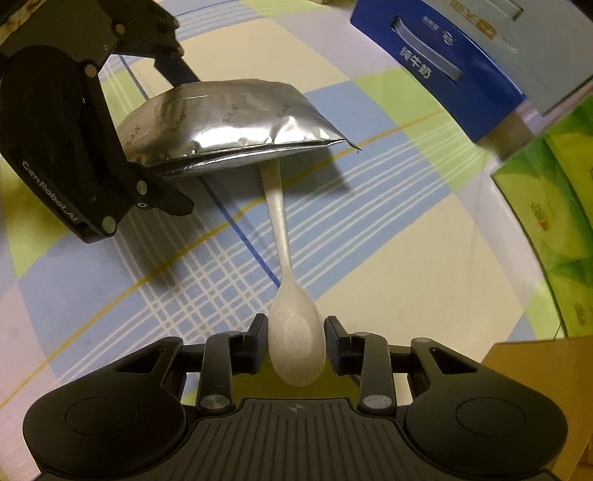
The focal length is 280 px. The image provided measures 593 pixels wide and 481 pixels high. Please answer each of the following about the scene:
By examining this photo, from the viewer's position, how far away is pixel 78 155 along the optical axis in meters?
0.067

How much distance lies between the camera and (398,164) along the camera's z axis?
0.207m

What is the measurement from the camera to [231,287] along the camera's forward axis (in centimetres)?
16.1

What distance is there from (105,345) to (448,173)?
0.298m

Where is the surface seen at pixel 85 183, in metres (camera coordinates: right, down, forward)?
(-0.073, -0.025, 0.072)

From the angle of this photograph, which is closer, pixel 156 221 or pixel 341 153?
pixel 156 221

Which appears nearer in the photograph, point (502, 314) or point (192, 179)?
point (192, 179)

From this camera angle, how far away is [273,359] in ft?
0.432

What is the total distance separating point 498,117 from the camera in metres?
0.195

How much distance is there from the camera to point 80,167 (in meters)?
0.068

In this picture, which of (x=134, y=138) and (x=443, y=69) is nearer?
(x=134, y=138)

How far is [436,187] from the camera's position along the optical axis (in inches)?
8.27

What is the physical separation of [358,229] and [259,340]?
0.110 metres

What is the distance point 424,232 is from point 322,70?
177 mm

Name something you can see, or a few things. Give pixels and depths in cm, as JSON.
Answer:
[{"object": "pouch", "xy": [222, 114], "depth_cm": 13.2}, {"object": "white plastic spoon", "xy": [281, 229], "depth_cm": 17.4}]

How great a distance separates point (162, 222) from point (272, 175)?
7.8 cm

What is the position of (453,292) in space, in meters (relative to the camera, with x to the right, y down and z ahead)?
(0.121, 0.028, 0.188)

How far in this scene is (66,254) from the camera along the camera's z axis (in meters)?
0.141
